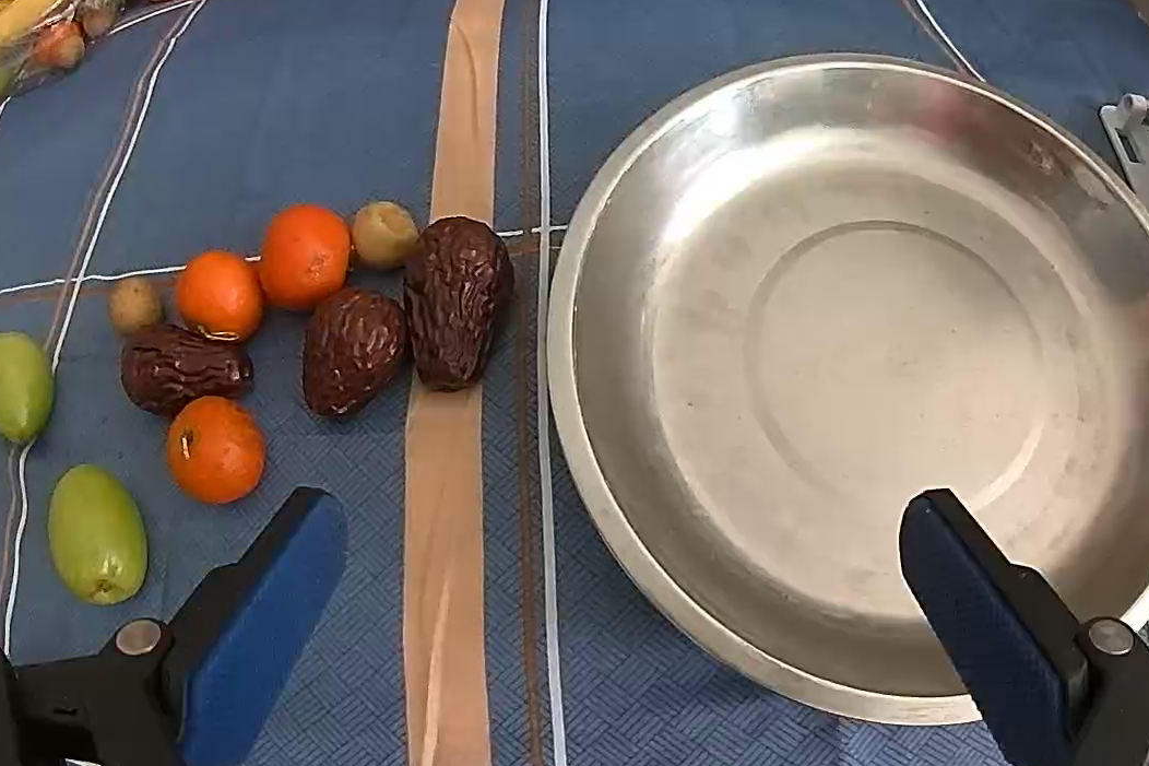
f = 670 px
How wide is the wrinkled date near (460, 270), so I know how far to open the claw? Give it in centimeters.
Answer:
3.3
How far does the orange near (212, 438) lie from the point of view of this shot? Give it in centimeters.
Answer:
17.8
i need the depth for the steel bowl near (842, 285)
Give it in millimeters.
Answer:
223
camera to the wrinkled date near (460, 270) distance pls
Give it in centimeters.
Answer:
20.1
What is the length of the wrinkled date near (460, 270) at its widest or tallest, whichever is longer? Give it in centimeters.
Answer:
5.2
